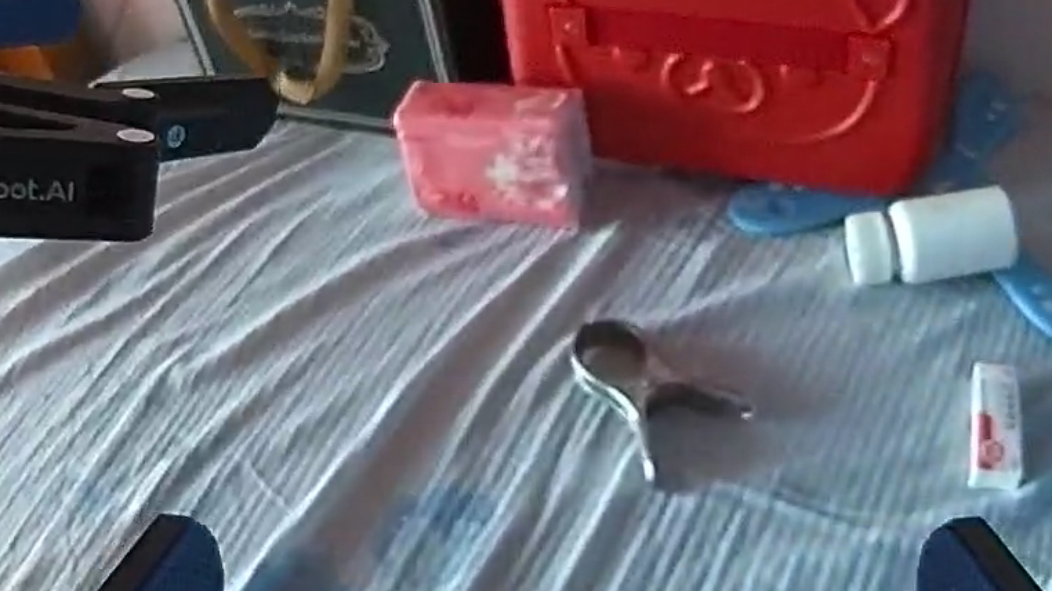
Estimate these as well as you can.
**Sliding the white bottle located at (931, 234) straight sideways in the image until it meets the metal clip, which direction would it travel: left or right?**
Left

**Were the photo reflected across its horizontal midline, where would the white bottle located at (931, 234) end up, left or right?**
Right

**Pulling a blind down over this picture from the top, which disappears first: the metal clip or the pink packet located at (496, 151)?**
The pink packet

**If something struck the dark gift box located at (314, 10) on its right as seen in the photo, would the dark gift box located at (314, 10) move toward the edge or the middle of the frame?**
The edge

